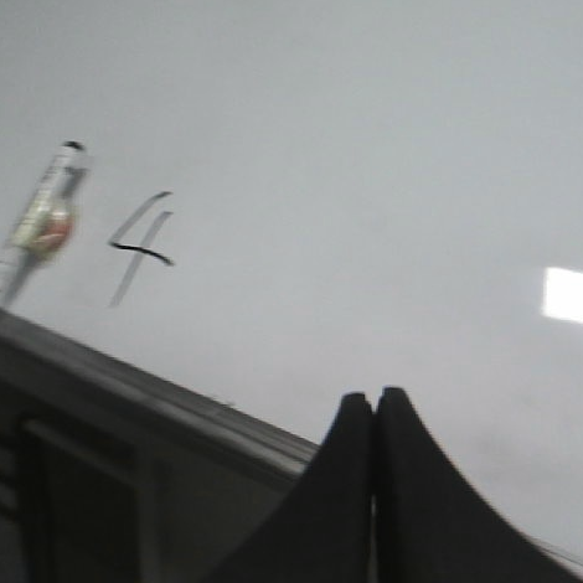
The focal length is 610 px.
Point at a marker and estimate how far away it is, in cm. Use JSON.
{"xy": [45, 217], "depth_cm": 43.5}
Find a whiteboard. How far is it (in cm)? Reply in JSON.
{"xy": [381, 160], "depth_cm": 39.0}
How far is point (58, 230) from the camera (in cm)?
44.0
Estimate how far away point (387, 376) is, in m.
0.320
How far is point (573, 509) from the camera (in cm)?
26.7
